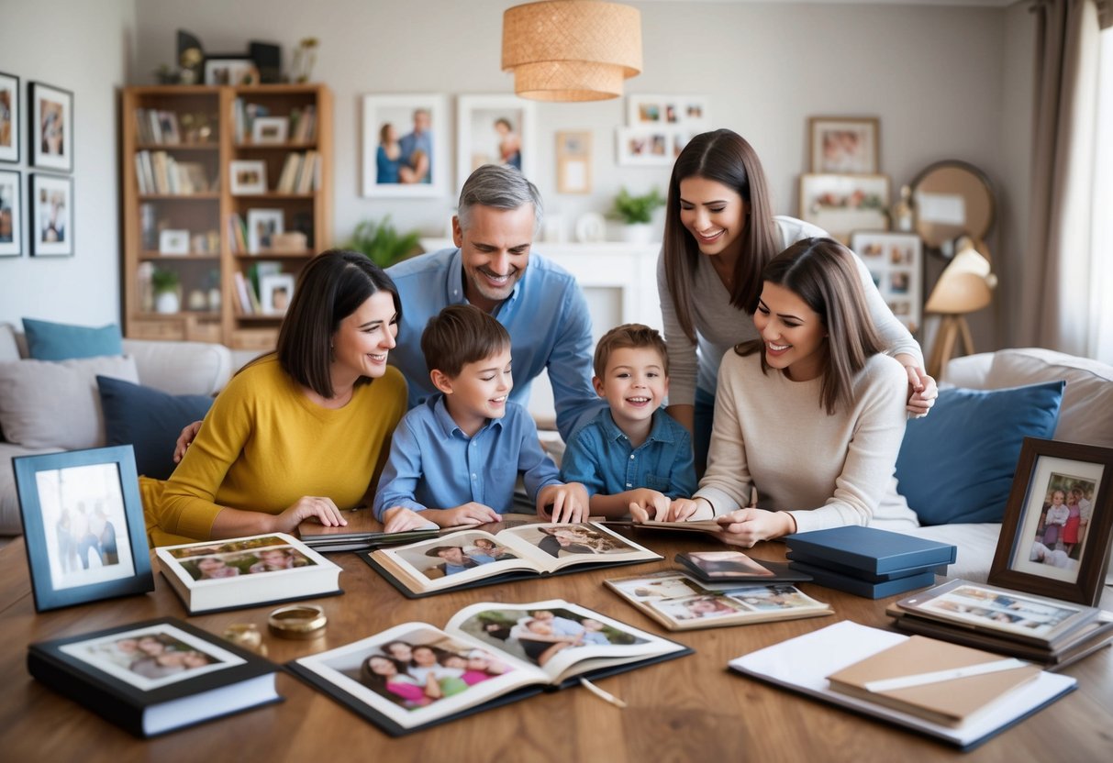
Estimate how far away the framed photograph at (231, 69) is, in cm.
606.2
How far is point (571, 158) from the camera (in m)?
6.246
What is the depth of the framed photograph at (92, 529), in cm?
135.4
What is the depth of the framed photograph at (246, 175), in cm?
602.0
